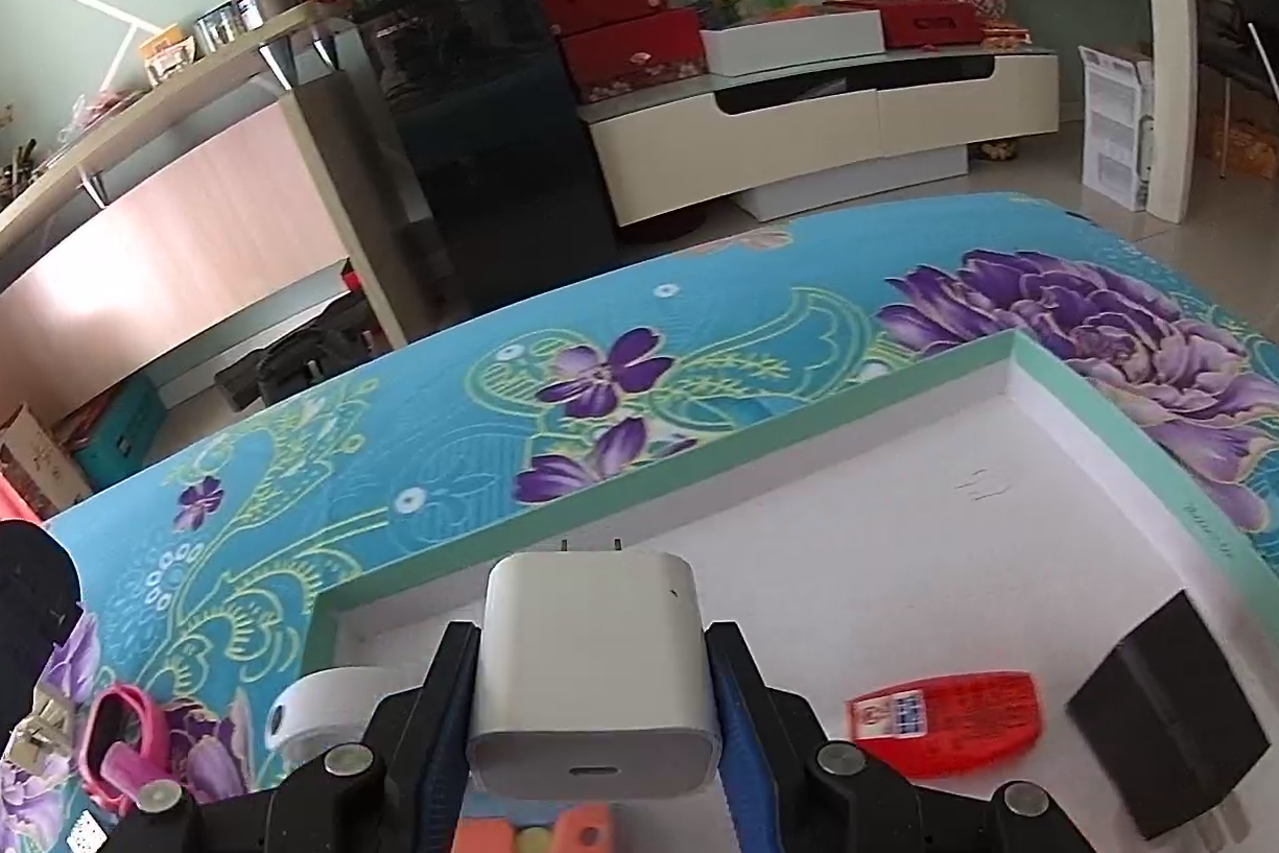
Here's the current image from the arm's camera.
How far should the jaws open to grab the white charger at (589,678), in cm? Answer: 3.8
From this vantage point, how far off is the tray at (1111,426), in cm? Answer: 16.4
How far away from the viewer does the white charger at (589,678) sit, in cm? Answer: 9.7
